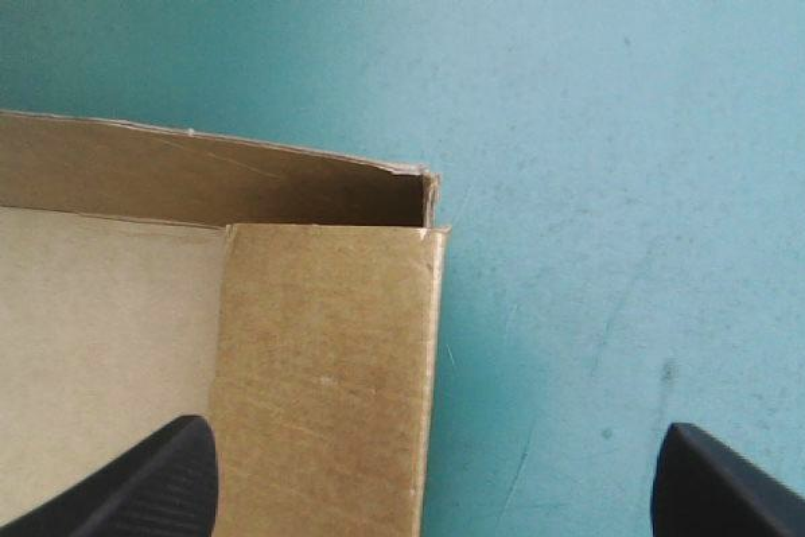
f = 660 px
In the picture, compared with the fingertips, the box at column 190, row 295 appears higher.
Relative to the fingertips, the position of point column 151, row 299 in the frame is higher.
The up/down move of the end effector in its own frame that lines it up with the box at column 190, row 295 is 34mm down.
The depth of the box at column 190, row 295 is 299mm.
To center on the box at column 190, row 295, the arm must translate left.
